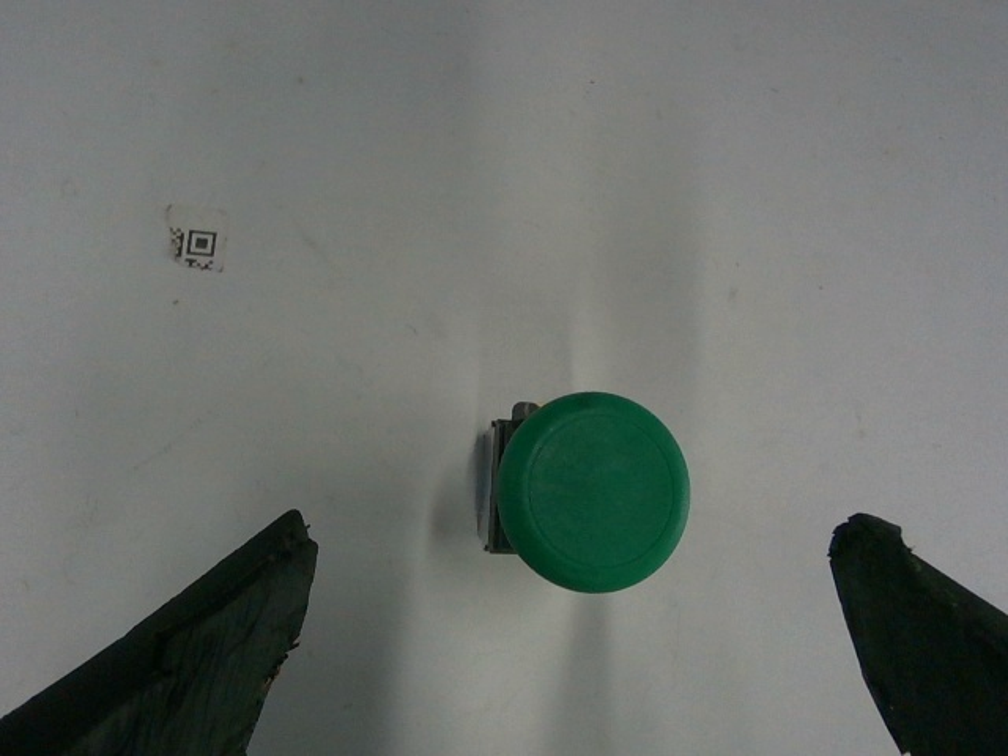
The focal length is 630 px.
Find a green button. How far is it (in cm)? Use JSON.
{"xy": [594, 493], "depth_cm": 11.6}
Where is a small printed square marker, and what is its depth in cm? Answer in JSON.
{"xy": [199, 243], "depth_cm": 18.7}
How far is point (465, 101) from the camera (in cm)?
20.5
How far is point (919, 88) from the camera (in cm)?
23.5
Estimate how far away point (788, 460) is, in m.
0.204
